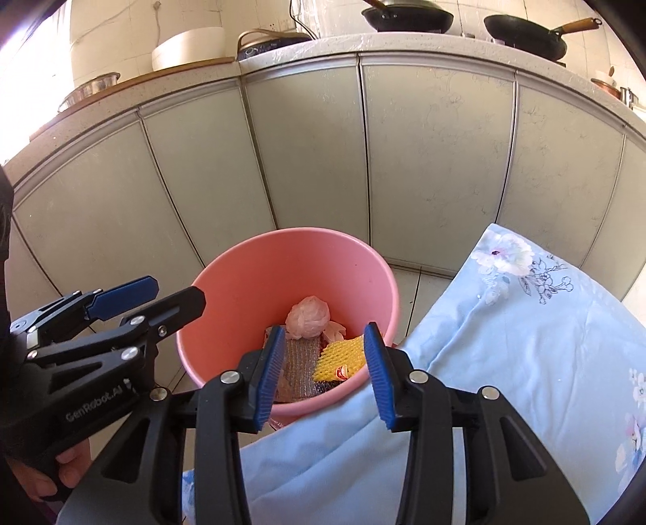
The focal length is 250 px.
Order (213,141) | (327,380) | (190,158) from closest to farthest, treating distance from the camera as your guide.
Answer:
1. (327,380)
2. (190,158)
3. (213,141)

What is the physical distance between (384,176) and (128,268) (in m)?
0.714

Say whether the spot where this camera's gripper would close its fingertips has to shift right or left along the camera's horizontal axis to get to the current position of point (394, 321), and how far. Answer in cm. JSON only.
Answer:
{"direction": "right", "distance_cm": 5.6}

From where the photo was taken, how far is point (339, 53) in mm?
459

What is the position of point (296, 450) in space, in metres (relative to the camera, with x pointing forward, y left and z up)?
(0.132, 0.019, -0.122)

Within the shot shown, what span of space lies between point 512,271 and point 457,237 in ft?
1.746

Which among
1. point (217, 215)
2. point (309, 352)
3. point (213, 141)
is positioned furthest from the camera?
point (217, 215)

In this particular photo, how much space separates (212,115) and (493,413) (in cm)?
78.2

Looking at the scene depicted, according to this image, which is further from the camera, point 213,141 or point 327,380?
point 213,141

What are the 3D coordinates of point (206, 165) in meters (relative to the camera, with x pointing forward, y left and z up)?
(0.600, 0.329, 0.284)

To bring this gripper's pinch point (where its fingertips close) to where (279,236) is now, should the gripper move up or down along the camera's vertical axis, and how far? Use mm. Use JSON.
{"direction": "up", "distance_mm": 74}

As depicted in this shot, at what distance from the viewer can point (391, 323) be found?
193 mm

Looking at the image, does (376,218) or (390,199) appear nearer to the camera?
(390,199)

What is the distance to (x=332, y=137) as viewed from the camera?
64.5 centimetres

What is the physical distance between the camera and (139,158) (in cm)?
40.7

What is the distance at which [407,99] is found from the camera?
488mm

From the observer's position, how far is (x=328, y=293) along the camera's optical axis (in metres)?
0.355

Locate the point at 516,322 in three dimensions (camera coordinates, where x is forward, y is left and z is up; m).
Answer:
(0.181, -0.183, -0.053)

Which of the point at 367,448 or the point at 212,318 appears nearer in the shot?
the point at 367,448

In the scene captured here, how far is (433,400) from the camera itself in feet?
0.205

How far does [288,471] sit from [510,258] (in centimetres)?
29.6

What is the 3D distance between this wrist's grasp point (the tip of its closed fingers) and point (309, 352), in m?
0.235

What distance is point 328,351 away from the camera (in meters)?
0.285

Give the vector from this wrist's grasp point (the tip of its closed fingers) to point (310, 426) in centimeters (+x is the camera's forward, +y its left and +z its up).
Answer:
(1.7, 1.1, -7.4)

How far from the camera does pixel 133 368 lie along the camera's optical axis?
0.061m

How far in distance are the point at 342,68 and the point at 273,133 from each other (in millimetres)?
310

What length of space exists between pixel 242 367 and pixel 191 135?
2.167 feet
